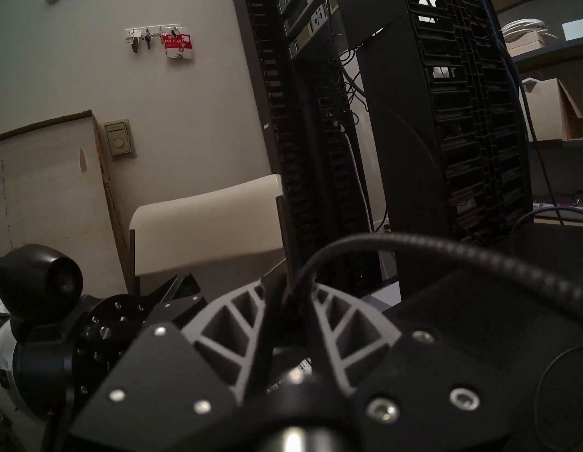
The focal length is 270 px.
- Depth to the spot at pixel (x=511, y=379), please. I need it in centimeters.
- 18.1cm
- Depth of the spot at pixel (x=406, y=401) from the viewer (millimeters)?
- 55mm
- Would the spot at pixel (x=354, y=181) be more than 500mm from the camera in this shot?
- yes
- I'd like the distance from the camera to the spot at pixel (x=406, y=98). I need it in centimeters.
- 39.5cm
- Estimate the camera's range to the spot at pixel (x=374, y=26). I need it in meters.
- 0.392m
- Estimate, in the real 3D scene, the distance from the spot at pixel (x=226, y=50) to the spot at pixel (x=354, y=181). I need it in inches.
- 29.5in
